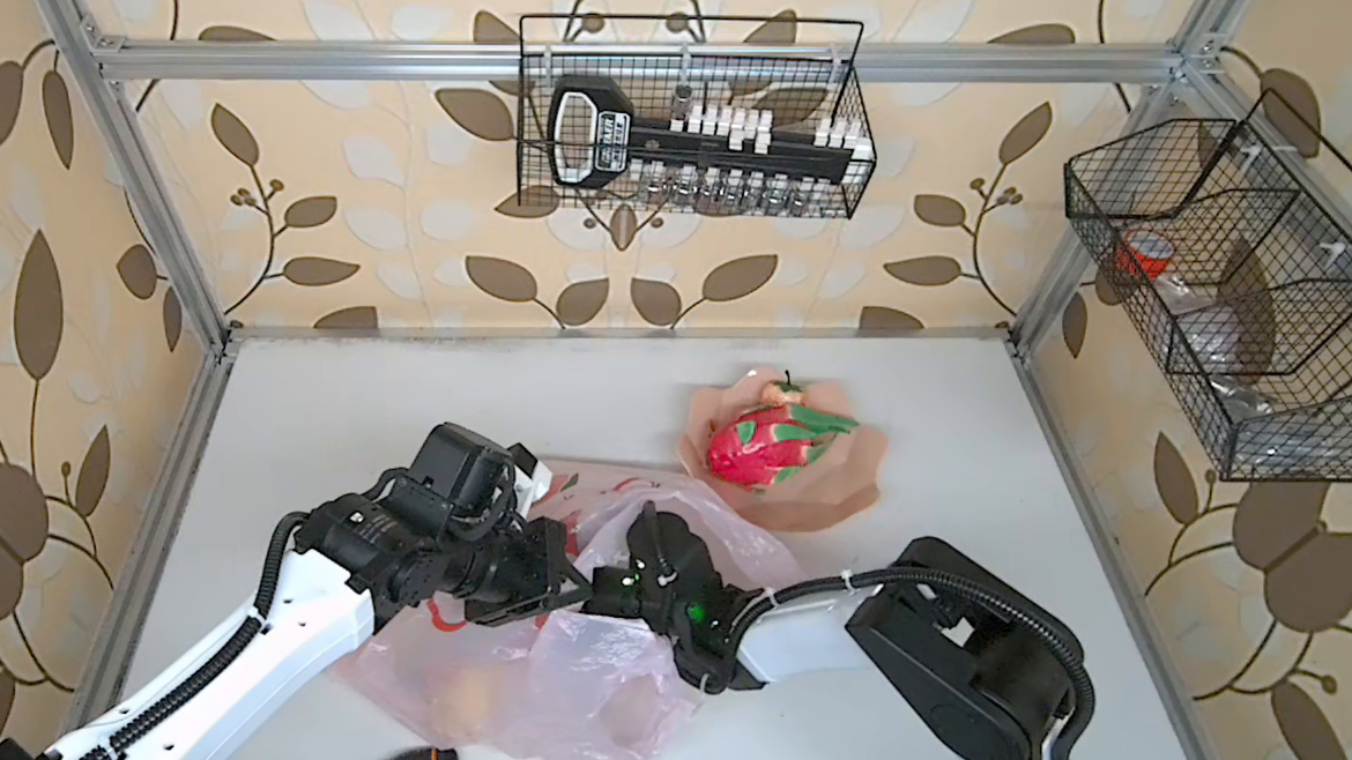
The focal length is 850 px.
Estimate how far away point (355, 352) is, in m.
1.220
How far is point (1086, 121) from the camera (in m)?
1.003
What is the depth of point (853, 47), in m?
0.898
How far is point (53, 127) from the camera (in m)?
0.906
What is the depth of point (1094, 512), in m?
1.093
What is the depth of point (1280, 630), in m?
0.828
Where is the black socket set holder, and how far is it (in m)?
(599, 136), 0.856 m
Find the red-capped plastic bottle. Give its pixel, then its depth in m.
(1223, 296), 0.840 m
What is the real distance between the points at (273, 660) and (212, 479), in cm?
68.9
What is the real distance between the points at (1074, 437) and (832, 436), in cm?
38.9
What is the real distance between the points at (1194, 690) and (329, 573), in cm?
96.0
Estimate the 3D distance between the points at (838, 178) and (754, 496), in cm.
38.2
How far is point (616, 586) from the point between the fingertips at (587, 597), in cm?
5.8
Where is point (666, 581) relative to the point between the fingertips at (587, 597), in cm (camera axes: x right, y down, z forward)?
6.6, -2.1, -3.6
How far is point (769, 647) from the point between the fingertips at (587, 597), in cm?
16.4
